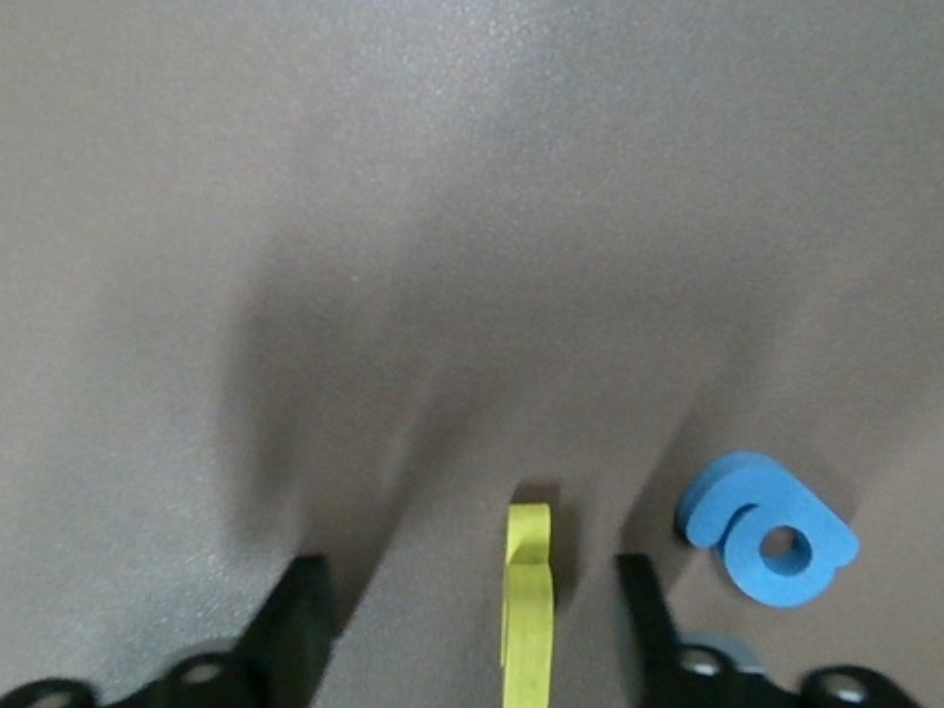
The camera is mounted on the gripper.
<question>Would a 0.01 m slot accommodate the blue letter at x=766, y=535 widthwise? Reply YES or NO.</question>
<answer>NO</answer>
<question>The yellow letter at x=530, y=610 or the blue letter at x=766, y=535, farther from camera?</question>
<answer>the blue letter</answer>
<question>Okay, and how long is the blue letter at x=766, y=535?</question>
<answer>0.035 m</answer>
